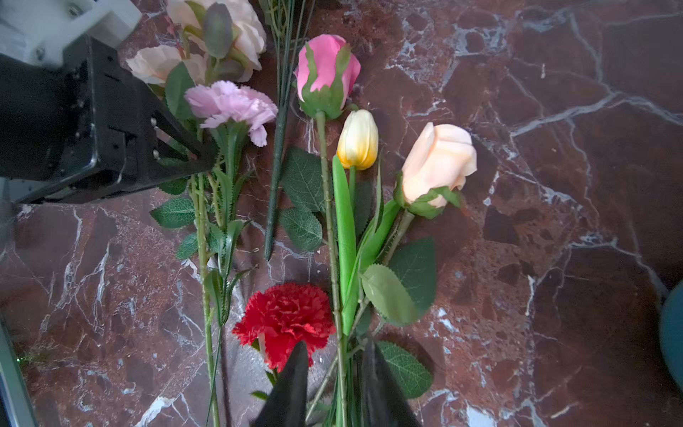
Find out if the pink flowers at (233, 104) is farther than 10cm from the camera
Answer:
yes
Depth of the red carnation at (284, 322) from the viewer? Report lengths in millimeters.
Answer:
157mm
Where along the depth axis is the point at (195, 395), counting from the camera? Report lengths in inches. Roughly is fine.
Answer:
8in
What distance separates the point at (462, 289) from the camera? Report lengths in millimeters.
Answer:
185mm
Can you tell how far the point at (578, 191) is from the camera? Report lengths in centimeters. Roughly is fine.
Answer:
18cm
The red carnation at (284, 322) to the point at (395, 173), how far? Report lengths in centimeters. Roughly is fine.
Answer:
14cm
